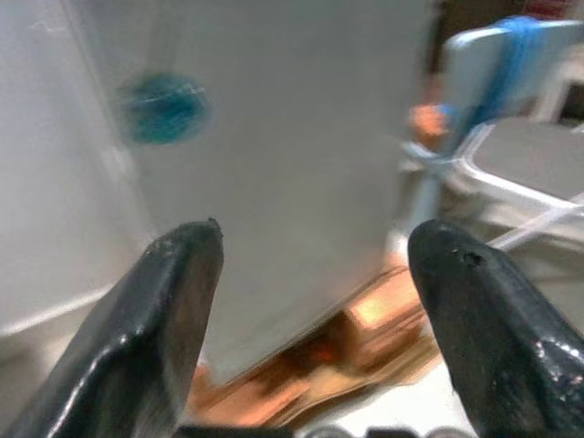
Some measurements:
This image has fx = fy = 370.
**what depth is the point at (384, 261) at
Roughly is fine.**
830 millimeters

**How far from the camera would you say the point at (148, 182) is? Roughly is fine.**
375 millimeters

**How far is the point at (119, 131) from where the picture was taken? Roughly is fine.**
344 millimeters

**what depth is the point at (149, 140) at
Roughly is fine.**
351 millimeters

